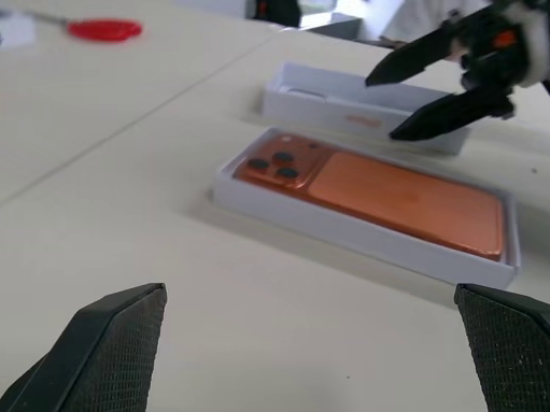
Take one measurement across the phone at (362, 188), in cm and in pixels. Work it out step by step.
True span ≈ 15.8 cm
Opposite edges: (251, 155), (504, 230)
Span in the image = √((504 − 251)² + (230 − 155)²) = 264 px
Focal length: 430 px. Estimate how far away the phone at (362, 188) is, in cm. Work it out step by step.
Distance = focal length × true span / span in the image = 430 × 15.8 / 264 = 25.7 cm
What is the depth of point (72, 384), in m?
0.061
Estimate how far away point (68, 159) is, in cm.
28.4
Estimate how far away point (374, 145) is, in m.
0.363
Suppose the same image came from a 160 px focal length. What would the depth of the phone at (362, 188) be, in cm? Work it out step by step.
Distance = focal length × true span / span in the image = 160 × 15.8 / 264 = 9.6 cm
